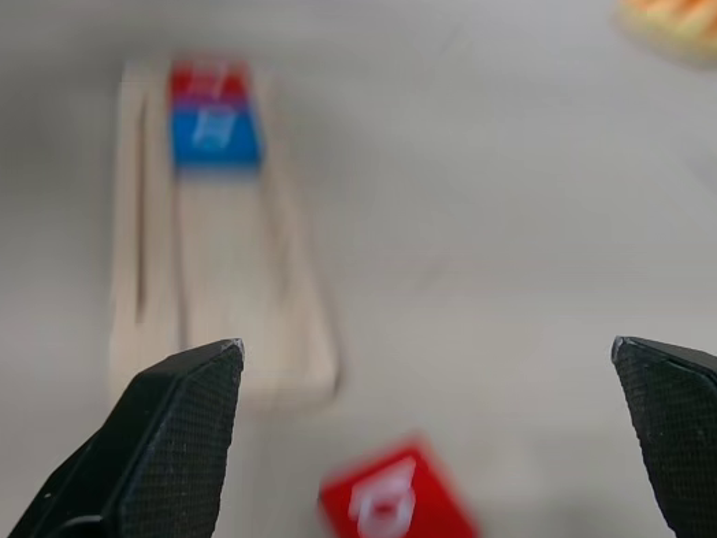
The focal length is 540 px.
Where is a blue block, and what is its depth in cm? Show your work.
Pixel: (212, 136)
Edge pixels: (171, 137), (259, 137)
Apparent size = 259 - 171 = 88 px
Actual size ≈ 3.2 cm
Depth = focal length · actual size / apparent size = 540 · 3.2 / 88 = 19.6 cm
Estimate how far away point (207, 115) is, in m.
0.208
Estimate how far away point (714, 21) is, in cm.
38.7
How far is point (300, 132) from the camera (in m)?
0.219
